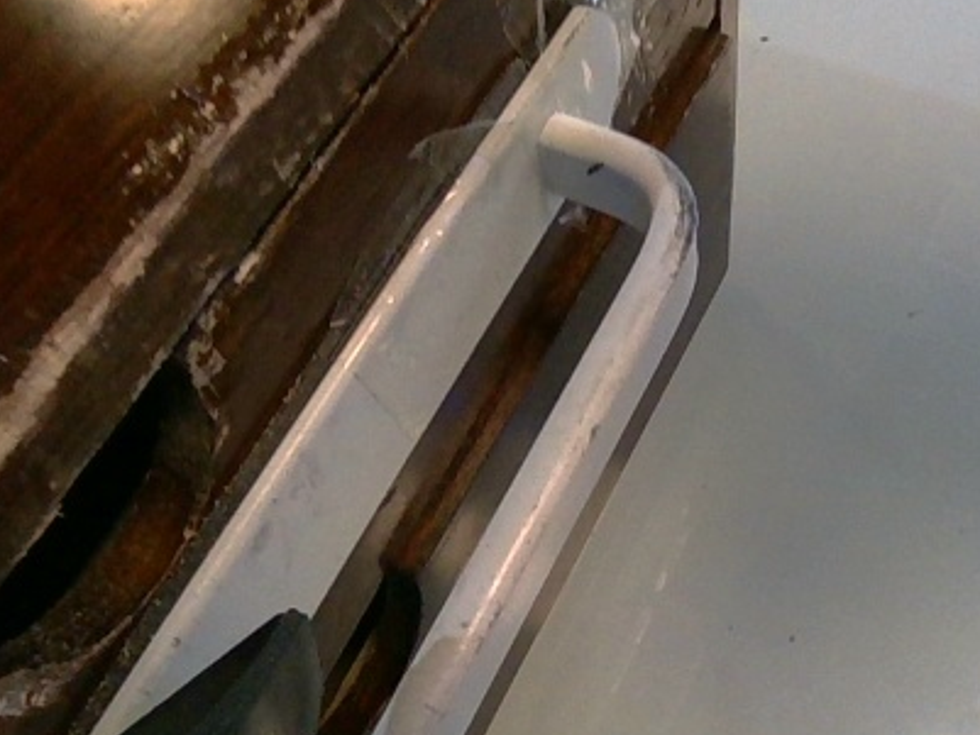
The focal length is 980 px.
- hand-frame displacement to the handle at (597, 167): left: 0.5 inches, then up: 1.1 inches, then forward: 3.1 inches
